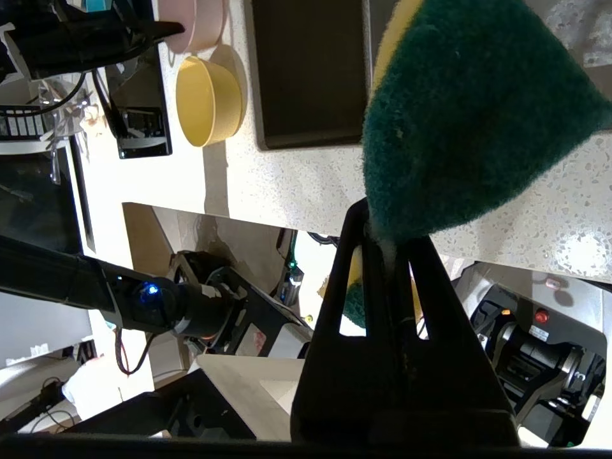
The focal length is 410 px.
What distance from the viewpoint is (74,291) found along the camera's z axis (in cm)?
54.4

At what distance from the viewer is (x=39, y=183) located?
1298 mm

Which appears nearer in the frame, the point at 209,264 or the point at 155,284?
the point at 155,284

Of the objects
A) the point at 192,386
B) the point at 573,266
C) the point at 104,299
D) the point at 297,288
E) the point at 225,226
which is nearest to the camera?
the point at 573,266

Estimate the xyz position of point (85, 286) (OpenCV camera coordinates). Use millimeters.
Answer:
(-281, 74, 551)

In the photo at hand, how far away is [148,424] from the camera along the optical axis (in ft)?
1.068

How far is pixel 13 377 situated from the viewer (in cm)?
288.2

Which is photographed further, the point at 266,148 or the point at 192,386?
the point at 266,148

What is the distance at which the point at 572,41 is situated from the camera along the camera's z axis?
16.79 inches

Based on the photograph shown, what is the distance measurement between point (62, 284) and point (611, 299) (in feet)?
3.091

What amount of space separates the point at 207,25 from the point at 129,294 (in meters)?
0.378

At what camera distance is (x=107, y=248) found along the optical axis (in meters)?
1.350

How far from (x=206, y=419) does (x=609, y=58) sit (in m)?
0.519

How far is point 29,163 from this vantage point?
49.63 inches

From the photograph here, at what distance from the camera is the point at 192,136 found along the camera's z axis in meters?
0.648

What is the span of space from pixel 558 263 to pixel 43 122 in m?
1.326

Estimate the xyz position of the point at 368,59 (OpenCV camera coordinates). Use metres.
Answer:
(0.102, -0.278, 0.665)

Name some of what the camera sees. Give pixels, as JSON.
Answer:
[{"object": "yellow bowl", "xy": [207, 102]}]
